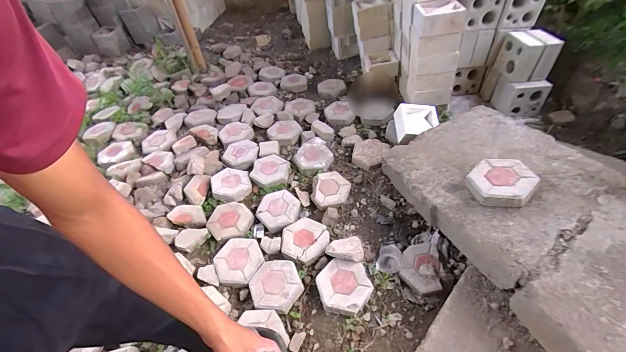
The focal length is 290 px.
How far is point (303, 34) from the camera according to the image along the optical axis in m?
2.559

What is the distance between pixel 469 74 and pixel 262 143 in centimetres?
142.0

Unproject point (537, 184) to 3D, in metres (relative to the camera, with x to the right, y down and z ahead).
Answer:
(0.790, 0.030, 1.031)

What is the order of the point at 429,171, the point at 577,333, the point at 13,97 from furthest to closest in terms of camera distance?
1. the point at 429,171
2. the point at 577,333
3. the point at 13,97

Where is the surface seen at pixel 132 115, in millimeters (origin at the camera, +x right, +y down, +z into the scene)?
(-1260, -420, 2040)

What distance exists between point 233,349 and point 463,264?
1008mm

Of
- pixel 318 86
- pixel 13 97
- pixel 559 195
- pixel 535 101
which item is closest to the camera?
pixel 13 97

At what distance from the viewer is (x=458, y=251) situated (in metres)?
1.194

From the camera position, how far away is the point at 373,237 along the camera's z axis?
1329mm

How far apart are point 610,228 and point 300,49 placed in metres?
2.271

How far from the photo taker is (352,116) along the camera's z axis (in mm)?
1872

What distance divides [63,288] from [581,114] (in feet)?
7.920

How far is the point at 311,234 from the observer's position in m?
1.296

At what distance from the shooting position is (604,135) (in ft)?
4.916

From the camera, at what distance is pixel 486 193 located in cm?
105.7

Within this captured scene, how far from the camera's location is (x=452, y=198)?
3.731 feet

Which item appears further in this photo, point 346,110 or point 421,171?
point 346,110

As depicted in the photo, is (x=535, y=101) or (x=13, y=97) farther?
(x=535, y=101)

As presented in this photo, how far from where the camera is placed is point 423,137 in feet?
4.762

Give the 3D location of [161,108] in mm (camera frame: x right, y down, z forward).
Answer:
(-1027, -458, 1985)

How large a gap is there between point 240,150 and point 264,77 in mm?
813

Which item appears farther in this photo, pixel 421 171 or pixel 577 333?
pixel 421 171

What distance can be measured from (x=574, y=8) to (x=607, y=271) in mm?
2148
